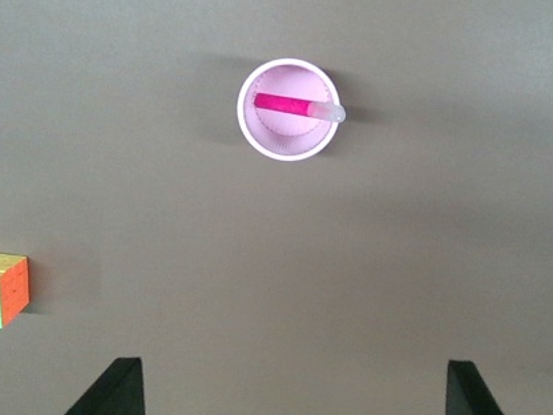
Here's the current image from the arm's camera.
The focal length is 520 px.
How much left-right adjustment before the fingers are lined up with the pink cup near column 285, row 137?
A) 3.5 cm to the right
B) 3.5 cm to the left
B
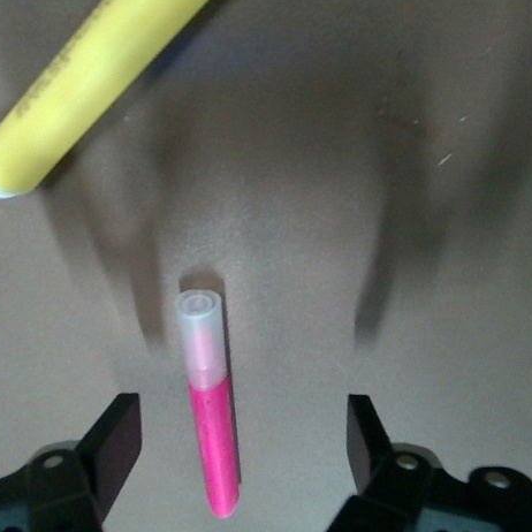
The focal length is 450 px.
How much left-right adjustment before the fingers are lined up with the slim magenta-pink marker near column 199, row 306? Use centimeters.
1.3 cm to the left
